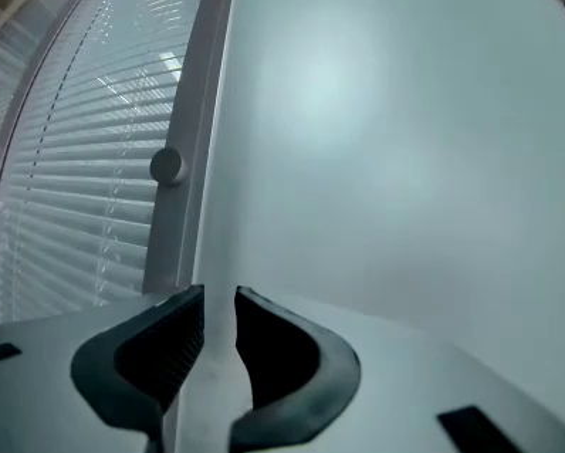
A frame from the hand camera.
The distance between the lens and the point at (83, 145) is 7.3 inches.
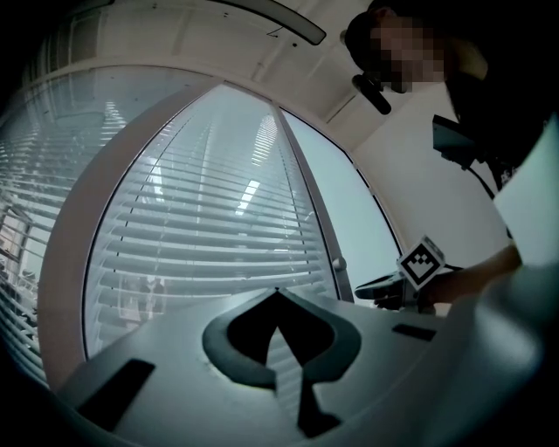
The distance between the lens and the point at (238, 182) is 10.2 inches.
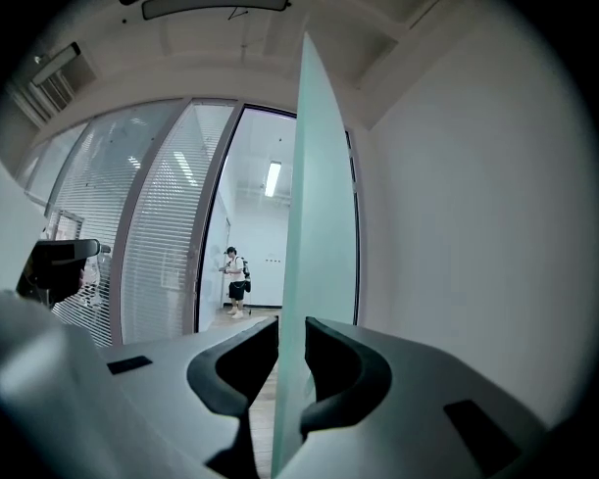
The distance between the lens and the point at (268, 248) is 167.0 inches.
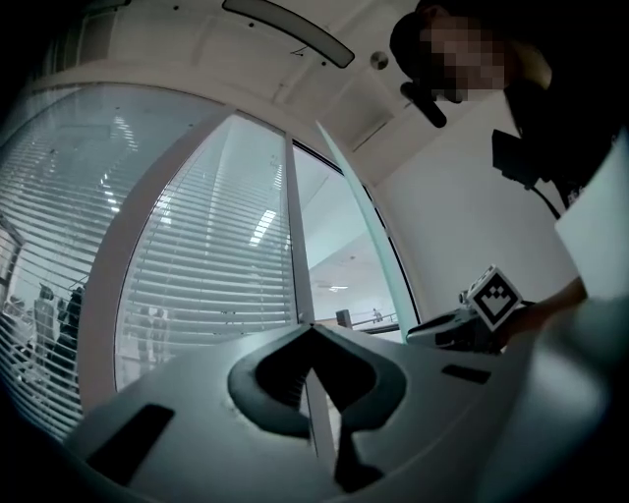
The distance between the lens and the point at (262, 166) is 22.8 inches.
